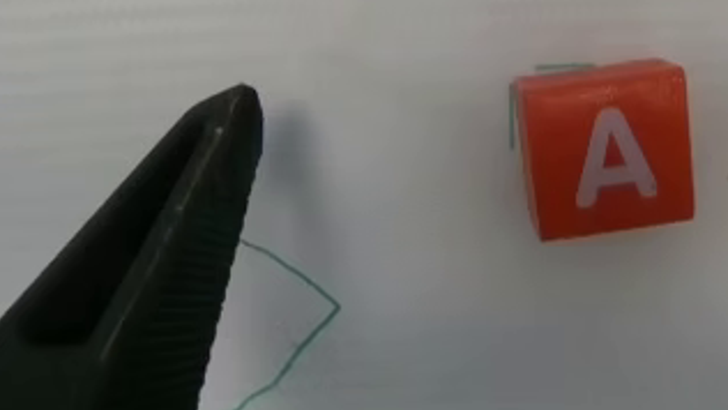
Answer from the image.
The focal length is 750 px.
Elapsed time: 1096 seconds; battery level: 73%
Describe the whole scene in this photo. A red block with a pale letter A sits on a plain white surface, with green lines showing just behind its upper left corner. A black, ridged gripper finger reaches in from the lower left. Another angular green line is drawn on the surface beside the finger.
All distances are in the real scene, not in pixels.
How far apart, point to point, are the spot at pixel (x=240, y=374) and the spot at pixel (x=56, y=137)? 60 mm
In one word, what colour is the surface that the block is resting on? White
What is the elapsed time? 1096 seconds
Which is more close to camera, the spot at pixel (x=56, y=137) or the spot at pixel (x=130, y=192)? the spot at pixel (x=130, y=192)
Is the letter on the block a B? No, the letter on the block is an A.
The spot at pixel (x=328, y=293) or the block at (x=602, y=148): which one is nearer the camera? the block at (x=602, y=148)
